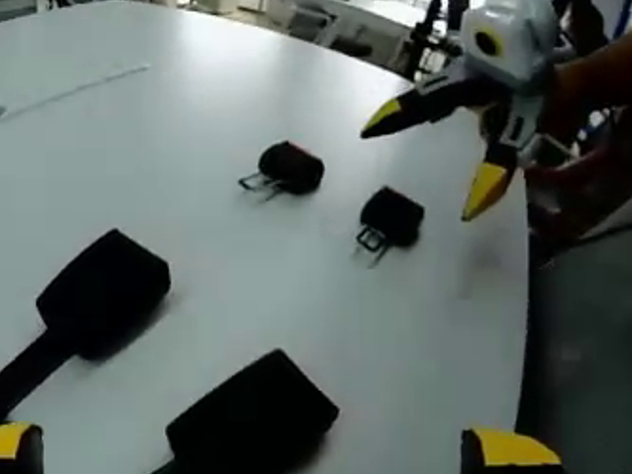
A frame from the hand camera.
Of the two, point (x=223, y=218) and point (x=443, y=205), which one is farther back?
point (x=443, y=205)
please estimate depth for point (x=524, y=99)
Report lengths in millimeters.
292 millimeters
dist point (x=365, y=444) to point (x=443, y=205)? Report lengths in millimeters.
283 millimeters
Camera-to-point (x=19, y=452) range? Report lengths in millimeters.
64 millimeters
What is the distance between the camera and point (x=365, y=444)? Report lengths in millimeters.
201 millimeters
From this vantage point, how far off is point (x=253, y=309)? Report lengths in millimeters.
250 millimeters
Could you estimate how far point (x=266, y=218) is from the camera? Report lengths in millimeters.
320 millimeters
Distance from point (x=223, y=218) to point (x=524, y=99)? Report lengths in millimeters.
270 millimeters
